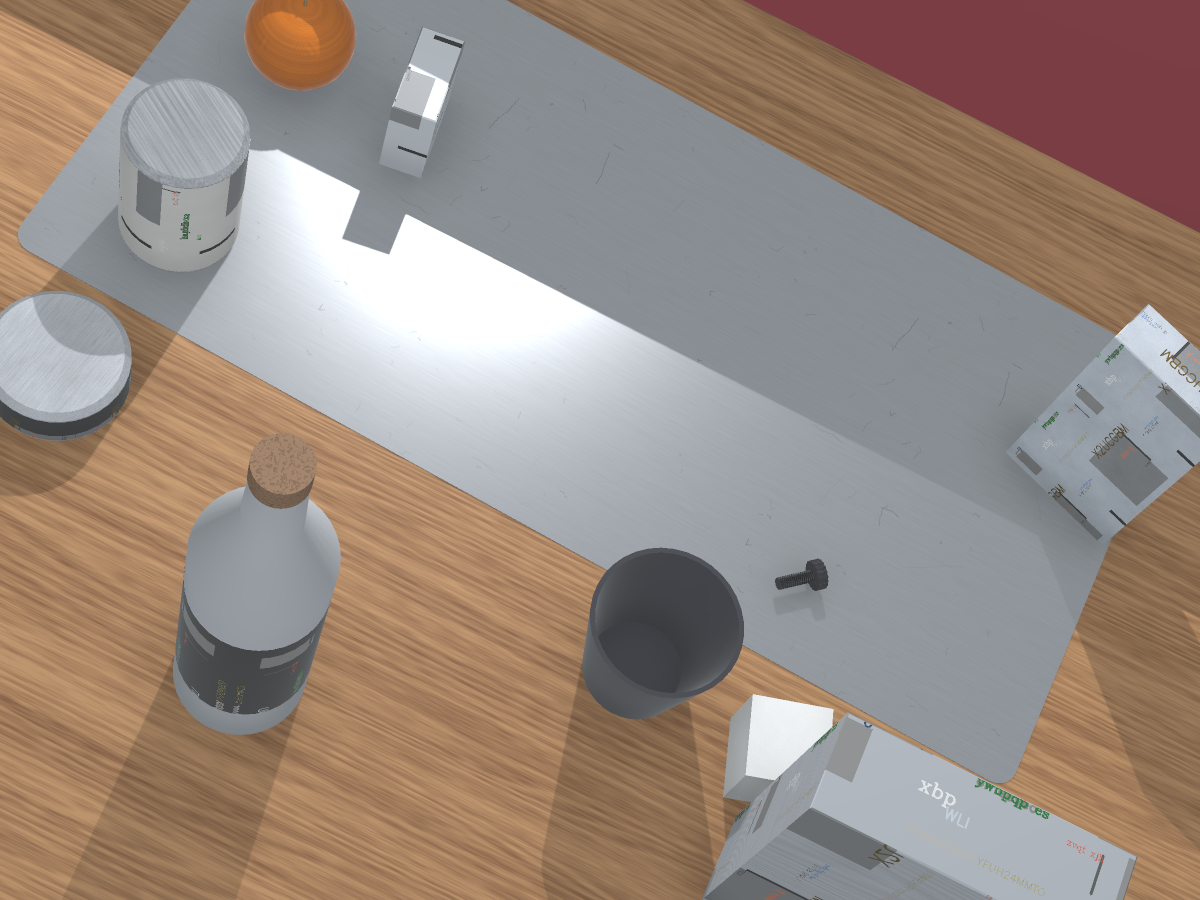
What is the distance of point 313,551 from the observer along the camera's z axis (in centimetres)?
104.8

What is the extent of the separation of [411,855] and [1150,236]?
2.231 feet

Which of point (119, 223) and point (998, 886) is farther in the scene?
point (119, 223)

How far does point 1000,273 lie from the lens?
4.811ft

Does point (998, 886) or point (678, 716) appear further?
point (678, 716)

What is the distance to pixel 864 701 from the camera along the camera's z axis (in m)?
1.318

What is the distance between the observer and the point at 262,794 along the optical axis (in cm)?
121.7

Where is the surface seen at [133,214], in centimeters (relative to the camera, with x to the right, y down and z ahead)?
(-27.7, -14.0, 128.9)

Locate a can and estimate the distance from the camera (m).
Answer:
(182, 174), 1.239 m

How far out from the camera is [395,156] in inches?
54.48

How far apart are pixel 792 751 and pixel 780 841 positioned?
0.435 feet

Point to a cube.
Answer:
[769, 742]

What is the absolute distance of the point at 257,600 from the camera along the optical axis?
104.9 cm

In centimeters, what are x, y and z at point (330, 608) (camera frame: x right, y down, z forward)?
(-15.8, 9.3, 127.0)

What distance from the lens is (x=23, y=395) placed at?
124.5 centimetres

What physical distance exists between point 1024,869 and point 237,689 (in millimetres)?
418

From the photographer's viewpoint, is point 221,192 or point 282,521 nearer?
point 282,521

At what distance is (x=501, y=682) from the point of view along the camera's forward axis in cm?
127.4

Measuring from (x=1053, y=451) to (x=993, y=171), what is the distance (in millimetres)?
233
